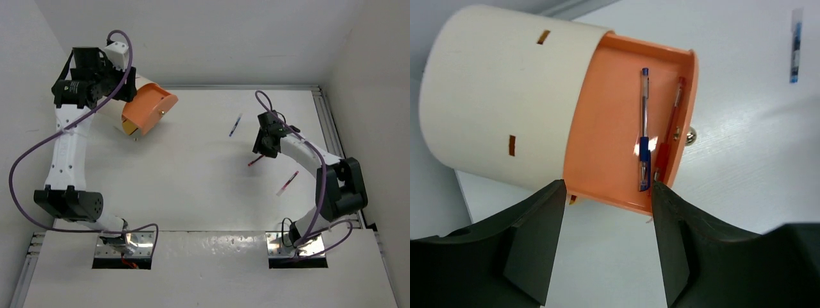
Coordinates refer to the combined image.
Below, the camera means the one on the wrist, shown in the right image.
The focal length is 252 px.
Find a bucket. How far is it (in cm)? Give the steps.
Position in the image: (500, 96)
Edge pixels: (423, 73), (685, 141)
Size in the image = sqrt((685 - 423)^2 + (141 - 73)^2) = 271 px
True size ≈ 27.1 cm
Distance = focal length * true size / size in the image = 252 * 27.1 / 271 = 25.2 cm
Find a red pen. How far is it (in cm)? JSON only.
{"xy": [671, 128], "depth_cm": 30.0}
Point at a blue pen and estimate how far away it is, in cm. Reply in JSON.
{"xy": [644, 141], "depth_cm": 29.9}
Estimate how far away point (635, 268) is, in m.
0.471
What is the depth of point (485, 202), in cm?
49.8
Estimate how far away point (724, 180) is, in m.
0.467
